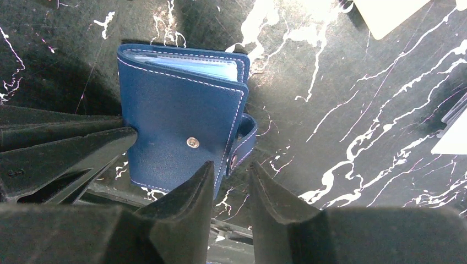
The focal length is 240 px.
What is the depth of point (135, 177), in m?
0.184
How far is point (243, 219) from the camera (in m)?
0.261
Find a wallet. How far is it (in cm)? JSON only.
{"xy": [184, 88], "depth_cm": 13.7}
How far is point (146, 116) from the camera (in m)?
0.151
